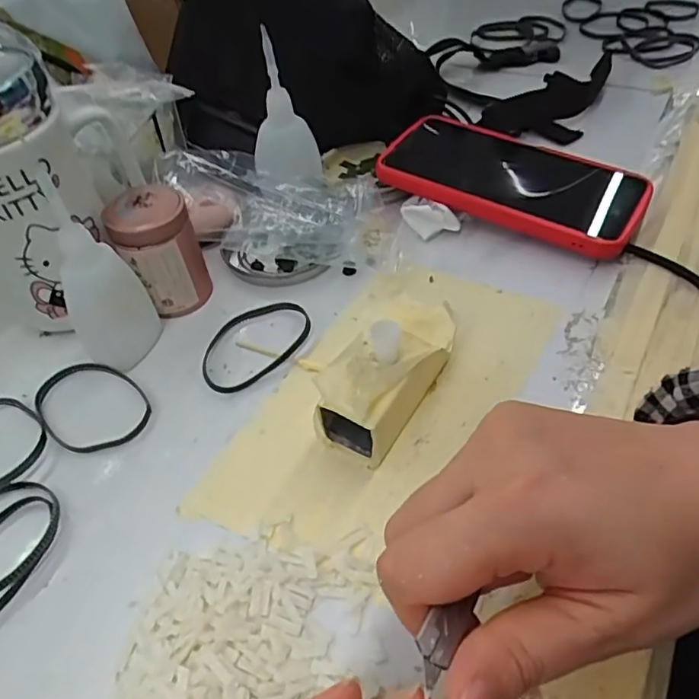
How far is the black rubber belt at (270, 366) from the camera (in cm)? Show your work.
Edges: (203, 379), (304, 309)
Actual span ≈ 6.9 cm
Apparent span = √((304 - 203)² + (379 - 309)²) = 123 px
Focal length ≈ 590 px
Distance = focal length × actual span / apparent span = 590 × 6.9 / 123 = 33.1 cm
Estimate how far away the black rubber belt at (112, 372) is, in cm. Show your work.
Edges: (34, 408), (151, 408)
Actual span ≈ 6.1 cm
Apparent span = 151 - 34 = 117 px
Distance = focal length × actual span / apparent span = 590 × 6.1 / 117 = 30.8 cm
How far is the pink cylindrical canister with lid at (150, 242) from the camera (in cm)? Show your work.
Edges: (133, 187), (178, 317)
Actual span ≈ 8.0 cm
Apparent span = √((178 - 133)² + (317 - 187)²) = 138 px
Distance = focal length × actual span / apparent span = 590 × 8.0 / 138 = 34.2 cm
